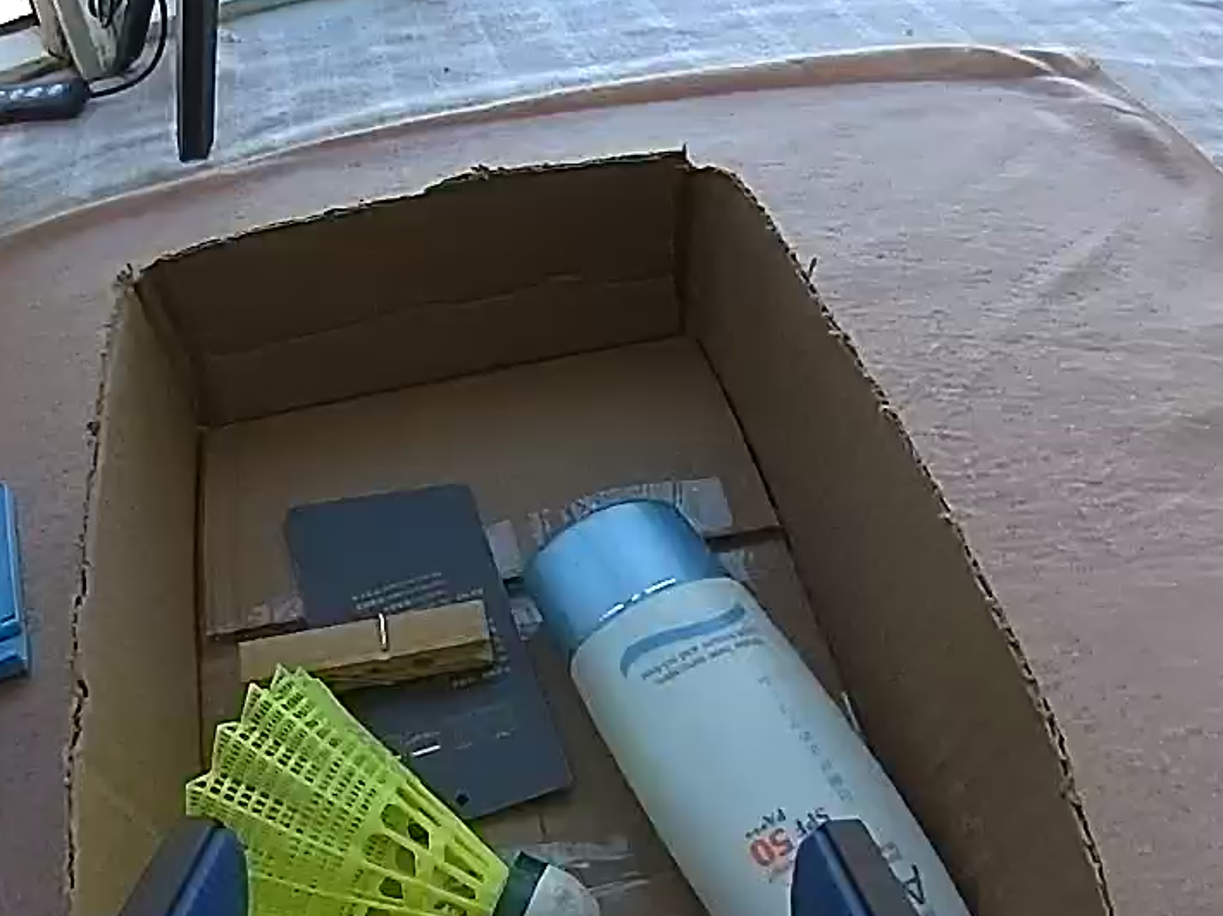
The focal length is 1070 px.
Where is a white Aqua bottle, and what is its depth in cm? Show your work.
Position in the image: (734, 748)
Edges: (655, 827), (835, 706)
Span in the image = sqrt((835 - 655)^2 + (827 - 706)^2) = 217 px
Real span ≈ 4.5 cm
Depth = focal length * real span / span in the image = 1070 * 4.5 / 217 = 22.2 cm
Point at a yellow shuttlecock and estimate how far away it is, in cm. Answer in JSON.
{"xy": [360, 863], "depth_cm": 18.6}
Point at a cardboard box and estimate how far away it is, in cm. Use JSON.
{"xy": [562, 343], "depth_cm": 31.5}
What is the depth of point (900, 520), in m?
0.214
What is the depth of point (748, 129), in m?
0.396
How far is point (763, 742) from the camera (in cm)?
20.5
